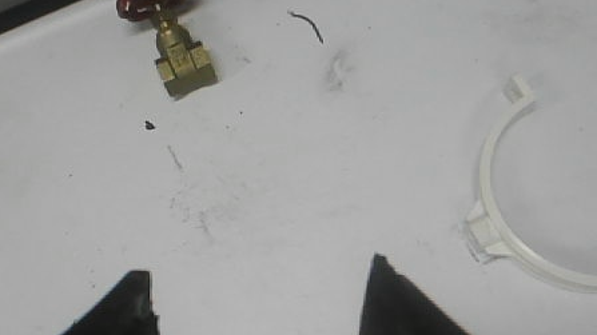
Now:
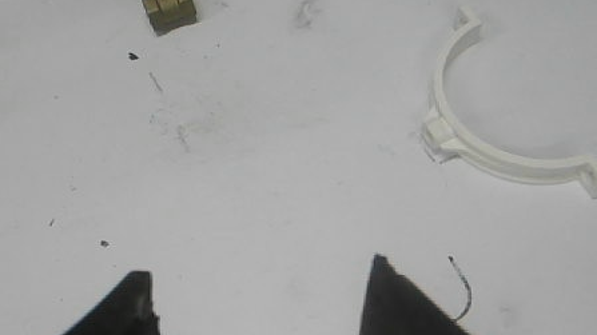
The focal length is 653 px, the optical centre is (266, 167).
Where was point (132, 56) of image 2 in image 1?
[149, 125]
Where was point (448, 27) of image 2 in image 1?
[497, 92]
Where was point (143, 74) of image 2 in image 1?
[161, 147]
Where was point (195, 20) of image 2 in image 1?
[215, 80]
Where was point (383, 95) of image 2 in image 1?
[423, 178]
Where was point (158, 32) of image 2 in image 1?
[175, 96]
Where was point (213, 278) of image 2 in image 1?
out of view
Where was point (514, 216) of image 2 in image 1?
[565, 334]
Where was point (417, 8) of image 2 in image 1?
[462, 66]
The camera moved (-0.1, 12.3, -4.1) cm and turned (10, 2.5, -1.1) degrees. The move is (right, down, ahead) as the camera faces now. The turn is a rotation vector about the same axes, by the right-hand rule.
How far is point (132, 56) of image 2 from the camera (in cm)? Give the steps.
Same point in image 1: (149, 125)
Lens distortion: small
With the camera's turn undone = (149, 125) rotated by (-10, -2.5, 1.1) degrees = (119, 237)
Shift in y = 237 - 56 = 181 px
Pixels from centre = 237 - 167 = 70 px
Depth = (focal length * move down - pixels from centre * move ahead) / shift = (653 * 12.3 - 70 * (-4.1)) / 181 = (8031.9 - (-287)) / 181 = 8318.9 / 181 = 46.0 cm
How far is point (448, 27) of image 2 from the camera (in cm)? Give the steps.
Same point in image 1: (497, 92)
Lens distortion: small
With the camera's turn undone = (497, 92) rotated by (-10, -2.5, 1.1) degrees = (465, 211)
Shift in y = 211 - 27 = 184 px
Pixels from centre = 211 - 167 = 44 px
Depth = (focal length * move down - pixels from centre * move ahead) / shift = (653 * 12.3 - 44 * (-4.1)) / 184 = (8031.9 - (-180.4)) / 184 = 8212.3 / 184 = 44.6 cm
